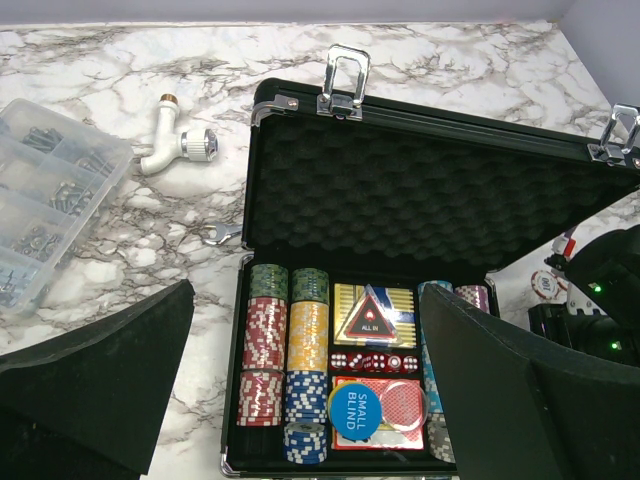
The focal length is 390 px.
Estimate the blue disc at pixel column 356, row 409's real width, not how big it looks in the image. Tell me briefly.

Looks like 49mm.

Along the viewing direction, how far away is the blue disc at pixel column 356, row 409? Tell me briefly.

Depth: 368mm.

